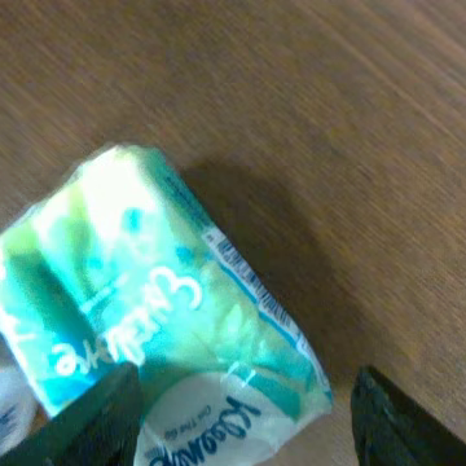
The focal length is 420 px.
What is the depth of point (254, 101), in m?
0.124
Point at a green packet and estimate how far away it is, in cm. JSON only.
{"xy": [114, 280], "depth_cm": 8.9}
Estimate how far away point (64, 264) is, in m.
0.091
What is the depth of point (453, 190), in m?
0.119
